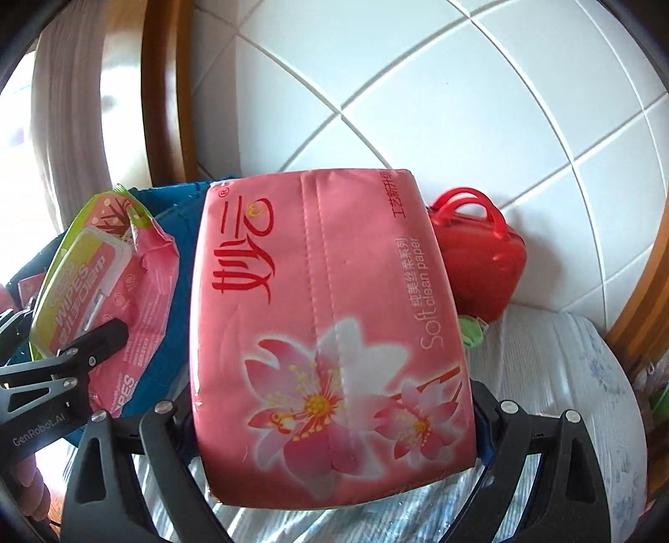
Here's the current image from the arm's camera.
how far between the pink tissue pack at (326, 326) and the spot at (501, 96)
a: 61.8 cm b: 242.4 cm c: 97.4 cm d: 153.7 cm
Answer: a: 61.8 cm
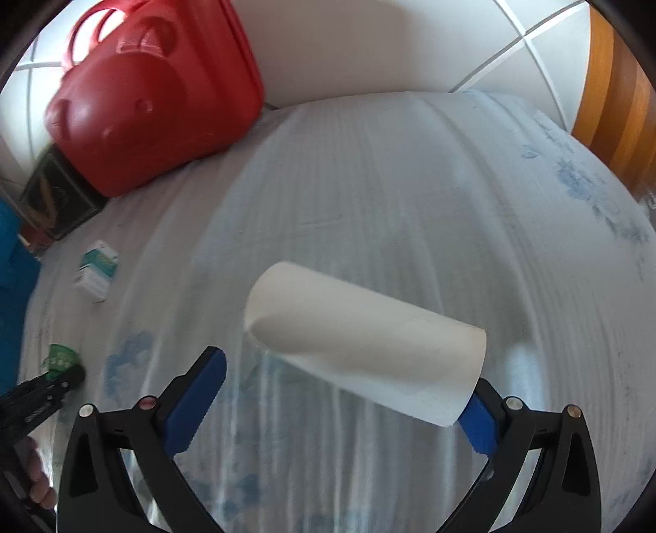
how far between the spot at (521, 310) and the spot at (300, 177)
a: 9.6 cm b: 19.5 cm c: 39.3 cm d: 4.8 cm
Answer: b: 19.5 cm
